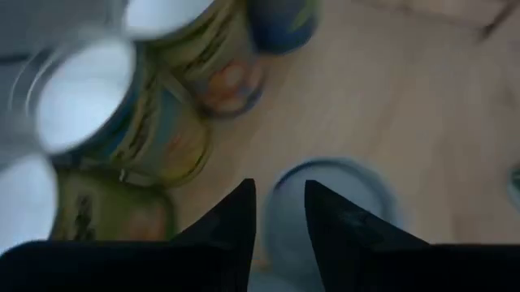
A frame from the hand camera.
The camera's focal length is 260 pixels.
How far apart are the fingertips and the small blue-grey-topped can at [284, 19]?
1) 130 mm
2) 260 mm
-> 1
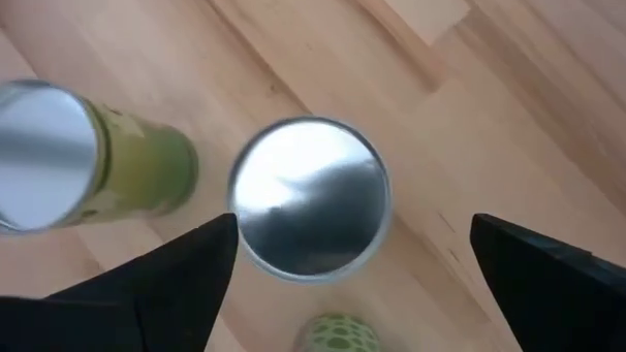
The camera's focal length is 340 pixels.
How far apart are the fingertips and the silvery lid at [49, 147]?
1) 458 mm
2) 252 mm
3) 833 mm
4) 139 mm
-> 4
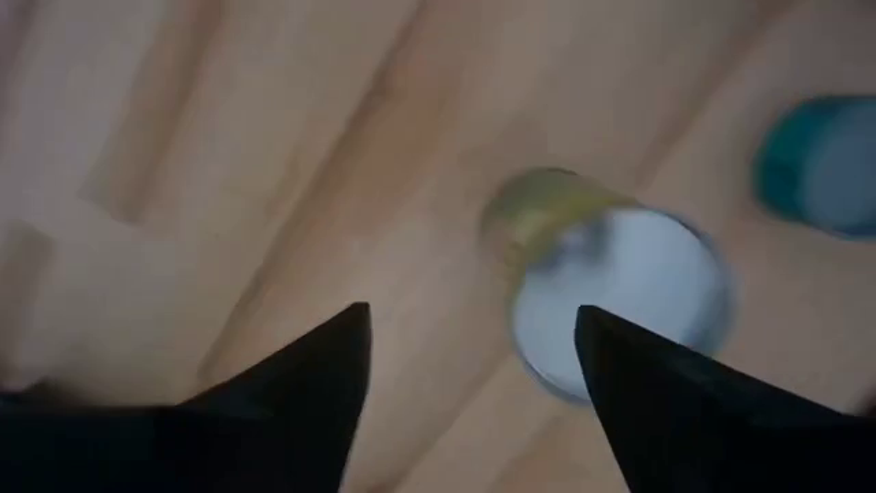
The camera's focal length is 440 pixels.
How far apart are the fingertips and the can at [585, 248]?
1) 23 mm
2) 44 mm
-> 2
